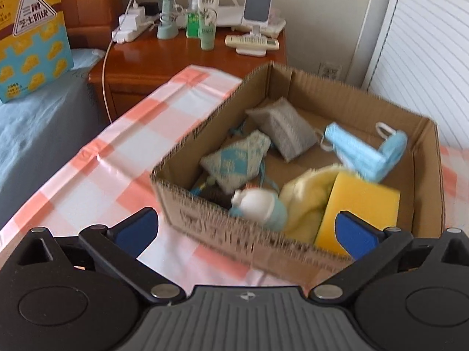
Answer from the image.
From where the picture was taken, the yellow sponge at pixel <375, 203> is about twenty-four centimetres away.
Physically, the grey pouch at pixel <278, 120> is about seven centimetres in length.
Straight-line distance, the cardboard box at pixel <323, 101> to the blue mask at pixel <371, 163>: fourteen centimetres.
